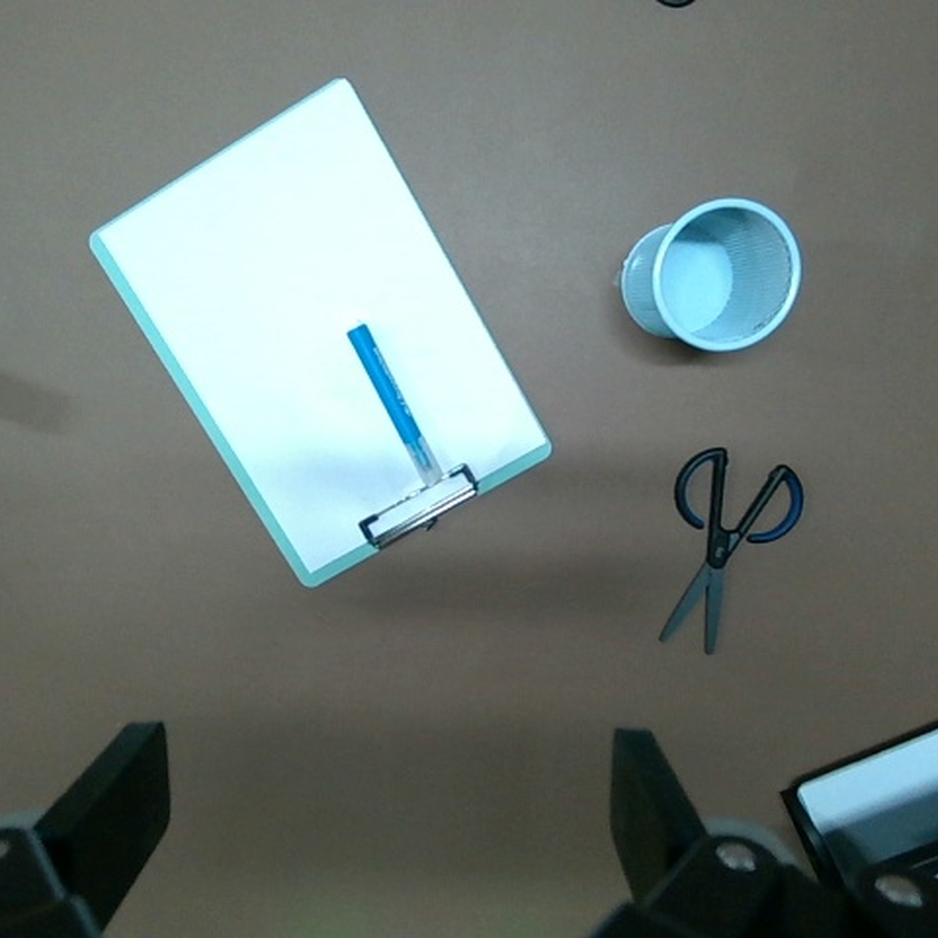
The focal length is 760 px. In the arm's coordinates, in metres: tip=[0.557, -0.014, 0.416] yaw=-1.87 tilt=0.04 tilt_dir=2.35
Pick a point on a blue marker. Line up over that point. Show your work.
Blue marker: at (366, 346)
Where the gripper would land: (437, 468)
Error right in the image ≈ -0.049 m
Error up in the image ≈ 0.092 m
Image right, in the arm's axes = (cos(yaw), sin(yaw)) = (cos(-1.87), sin(-1.87)) = (-0.295, -0.956)
Image up, in the arm's axes = (-sin(yaw), cos(yaw)) = (0.956, -0.295)
Move = error right × image right + error up × image up = -0.049 × (-0.295, -0.956) + 0.092 × (0.956, -0.295) = (0.102, 0.020) m
New position = tip + move = (0.557, -0.014) + (0.102, 0.020) = (0.659, 0.006) m
Distance to move = √(0.102² + 0.020²) = 0.104 m
Lined up before the move (within 0.02 m)? 0.104 ≥ 0.02, so no
